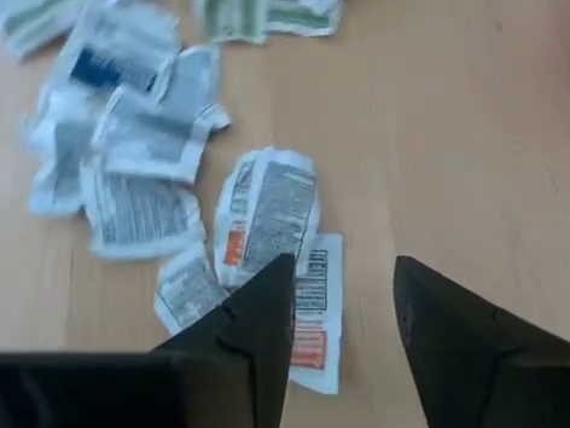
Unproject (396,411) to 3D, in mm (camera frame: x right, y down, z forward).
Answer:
(42, 74, 143)

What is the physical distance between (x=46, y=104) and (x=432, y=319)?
0.19 m

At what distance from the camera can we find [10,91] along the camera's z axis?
0.21 meters

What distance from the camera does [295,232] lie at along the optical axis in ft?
0.52

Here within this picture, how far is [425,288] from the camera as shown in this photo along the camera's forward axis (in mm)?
83

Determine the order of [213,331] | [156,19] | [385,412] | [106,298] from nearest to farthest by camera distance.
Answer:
[213,331] < [385,412] < [106,298] < [156,19]

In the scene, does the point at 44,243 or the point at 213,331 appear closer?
the point at 213,331

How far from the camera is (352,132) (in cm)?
18.1

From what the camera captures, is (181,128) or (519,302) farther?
(181,128)

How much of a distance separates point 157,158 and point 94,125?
36 mm

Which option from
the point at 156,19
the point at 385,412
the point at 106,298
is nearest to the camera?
the point at 385,412

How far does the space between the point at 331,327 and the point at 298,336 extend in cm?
1.3

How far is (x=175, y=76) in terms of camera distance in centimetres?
19.3

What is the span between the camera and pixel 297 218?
160 mm

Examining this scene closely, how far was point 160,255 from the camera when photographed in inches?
6.68

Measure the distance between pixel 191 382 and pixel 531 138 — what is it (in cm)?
18.6

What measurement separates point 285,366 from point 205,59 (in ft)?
0.52

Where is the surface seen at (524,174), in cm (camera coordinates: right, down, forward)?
(10.5, -1.7, 16.5)

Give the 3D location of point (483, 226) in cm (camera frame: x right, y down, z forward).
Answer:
(8.5, 0.5, 16.2)

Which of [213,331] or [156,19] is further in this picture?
[156,19]

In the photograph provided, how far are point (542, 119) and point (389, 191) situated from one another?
7.8cm

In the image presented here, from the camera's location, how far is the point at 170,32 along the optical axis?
0.20 metres

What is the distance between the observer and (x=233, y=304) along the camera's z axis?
75 mm
